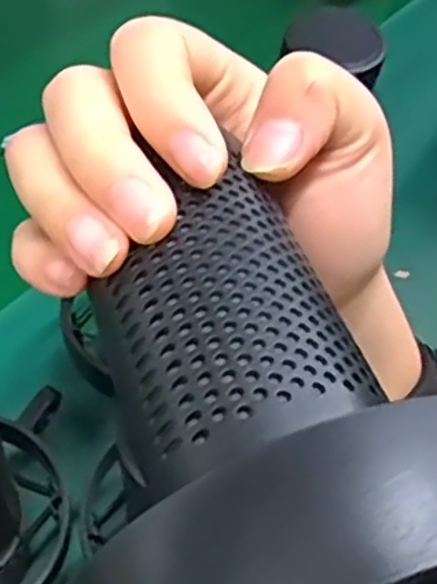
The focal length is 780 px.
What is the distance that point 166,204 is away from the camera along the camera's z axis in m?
0.170

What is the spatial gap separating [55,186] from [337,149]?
0.255ft

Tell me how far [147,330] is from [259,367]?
0.028m

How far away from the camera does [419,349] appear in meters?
0.284

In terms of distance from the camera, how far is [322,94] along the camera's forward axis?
7.62 inches

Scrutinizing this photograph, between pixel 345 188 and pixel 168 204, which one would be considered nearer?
pixel 168 204

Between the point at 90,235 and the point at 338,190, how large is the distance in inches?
3.02

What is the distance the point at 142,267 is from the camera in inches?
6.85

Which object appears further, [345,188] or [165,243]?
[345,188]

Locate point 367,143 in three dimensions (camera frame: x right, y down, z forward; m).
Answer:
(0.041, -0.041, 0.211)

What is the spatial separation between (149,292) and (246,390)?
3.5 cm

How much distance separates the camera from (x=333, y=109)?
0.196m

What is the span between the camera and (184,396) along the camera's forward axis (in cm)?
15.4

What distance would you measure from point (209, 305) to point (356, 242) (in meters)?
0.075

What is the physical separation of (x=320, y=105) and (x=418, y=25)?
0.675 metres

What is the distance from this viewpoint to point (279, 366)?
0.152m

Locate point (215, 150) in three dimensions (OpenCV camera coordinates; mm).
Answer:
(-1, -32, 174)

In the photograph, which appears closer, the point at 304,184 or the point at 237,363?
the point at 237,363

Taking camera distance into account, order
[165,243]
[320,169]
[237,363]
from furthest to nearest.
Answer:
[320,169] > [165,243] > [237,363]

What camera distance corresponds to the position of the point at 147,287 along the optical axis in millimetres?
171

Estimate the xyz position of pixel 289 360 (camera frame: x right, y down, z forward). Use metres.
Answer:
(0.014, 0.013, 0.153)

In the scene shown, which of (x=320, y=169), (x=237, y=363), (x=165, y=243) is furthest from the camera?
(x=320, y=169)

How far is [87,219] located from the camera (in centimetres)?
17.6
